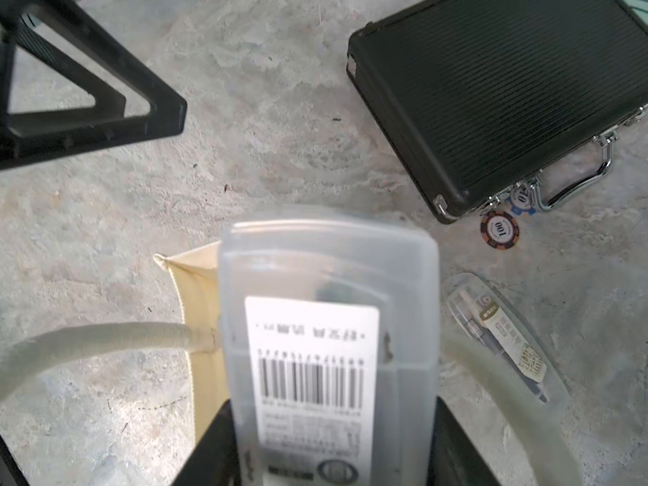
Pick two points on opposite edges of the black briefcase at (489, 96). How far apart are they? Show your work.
Real span ≈ 30.2 cm
Opposite edges: (398, 154), (629, 10)
Apparent span = √((629 − 398)² + (154 − 10)²) = 272 px
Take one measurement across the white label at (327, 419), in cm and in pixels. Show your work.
Real span ≈ 2.3 cm
Opposite edges: (256, 417), (372, 421)
Apparent span = √((372 − 256)² + (421 − 417)²) = 116 px
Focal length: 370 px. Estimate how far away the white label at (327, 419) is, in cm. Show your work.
Distance from the camera = focal length × real span ÷ apparent span = 370 × 2.3 ÷ 116 = 7.3 cm
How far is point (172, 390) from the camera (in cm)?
32.7
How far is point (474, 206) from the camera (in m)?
0.333
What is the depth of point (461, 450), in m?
0.067
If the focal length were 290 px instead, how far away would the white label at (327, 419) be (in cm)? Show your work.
Distance from the camera = focal length × real span ÷ apparent span = 290 × 2.3 ÷ 116 = 5.8 cm
